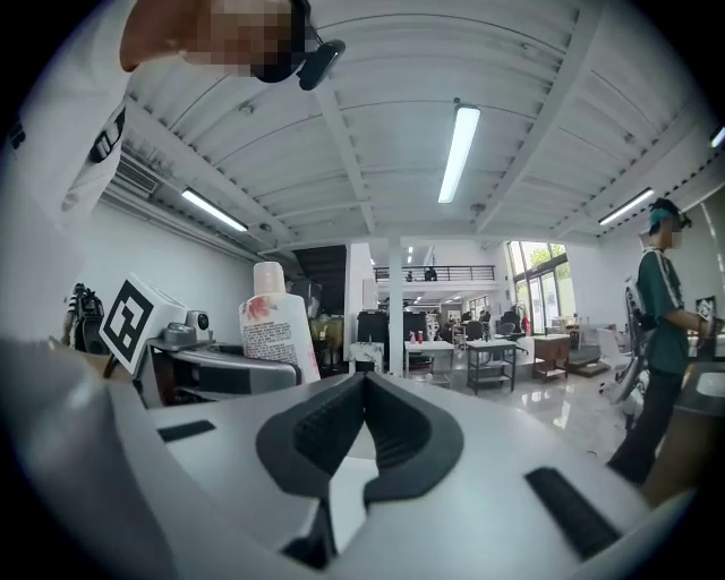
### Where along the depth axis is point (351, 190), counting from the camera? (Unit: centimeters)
227.9 cm.

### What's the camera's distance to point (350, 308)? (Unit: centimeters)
Depth: 337.8 cm.

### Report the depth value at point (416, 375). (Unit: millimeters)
Maybe 2667 mm.

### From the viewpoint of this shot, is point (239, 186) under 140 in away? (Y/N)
Y.

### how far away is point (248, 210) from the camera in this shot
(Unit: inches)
Point (248, 210) sits about 92.4 in away.

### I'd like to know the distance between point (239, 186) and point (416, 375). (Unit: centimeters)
I'd say 409.8 cm.

